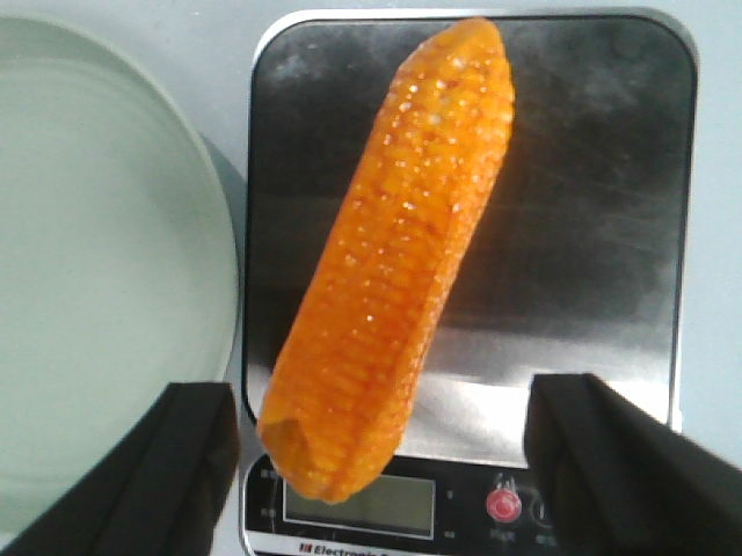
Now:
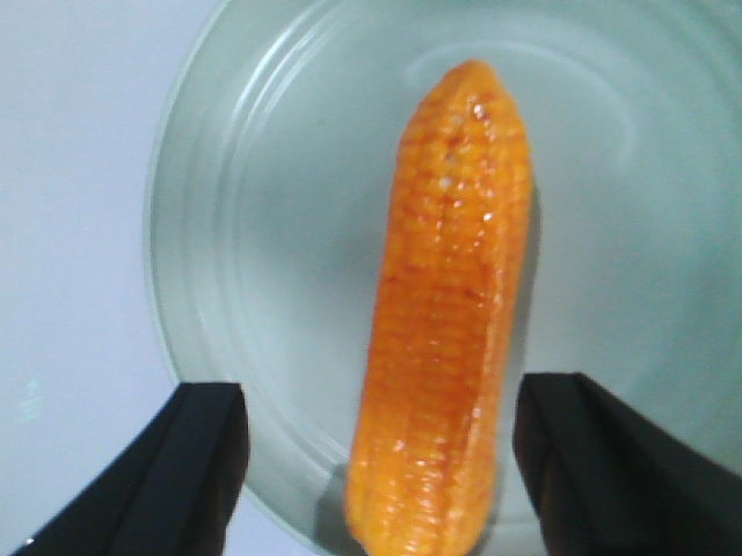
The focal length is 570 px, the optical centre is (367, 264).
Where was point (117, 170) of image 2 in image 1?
out of view
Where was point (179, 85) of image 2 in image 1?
out of view
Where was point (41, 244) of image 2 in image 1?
out of view
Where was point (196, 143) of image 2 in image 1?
out of view
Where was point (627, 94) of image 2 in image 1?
[111, 158]
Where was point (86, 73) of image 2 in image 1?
out of view
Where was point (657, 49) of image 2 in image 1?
[118, 128]
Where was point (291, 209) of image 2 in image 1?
out of view
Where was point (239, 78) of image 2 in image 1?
out of view
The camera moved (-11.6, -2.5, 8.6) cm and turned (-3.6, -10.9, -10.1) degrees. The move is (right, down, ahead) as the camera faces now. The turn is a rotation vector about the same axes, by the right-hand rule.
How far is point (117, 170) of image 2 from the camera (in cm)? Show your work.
Match in image 1: out of view, so can't triangulate
Depth ≈ 22.6 cm
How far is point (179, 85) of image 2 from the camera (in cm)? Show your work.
Match in image 1: out of view, so can't triangulate
Depth ≈ 17.8 cm
